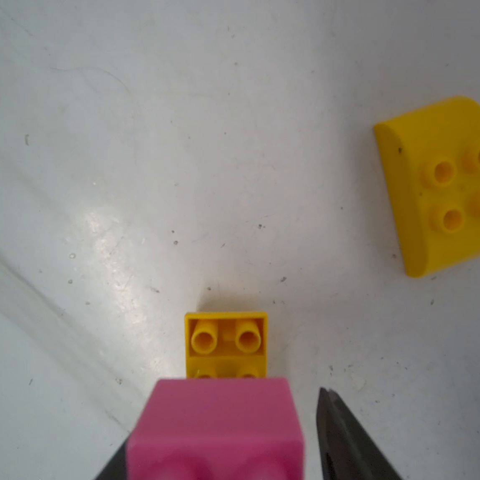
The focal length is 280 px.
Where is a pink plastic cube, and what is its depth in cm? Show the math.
Position in the image: (217, 442)
Edge pixels: (128, 439), (303, 439)
Size in pixels = 303 - 128 = 175 px
Real size ~ 3.1 cm
Distance from the camera = focal length * real size / size in pixels = 280 * 3.1 / 175 = 5.0 cm
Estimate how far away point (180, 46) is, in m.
0.106
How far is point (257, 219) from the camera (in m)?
0.118
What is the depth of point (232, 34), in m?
0.106
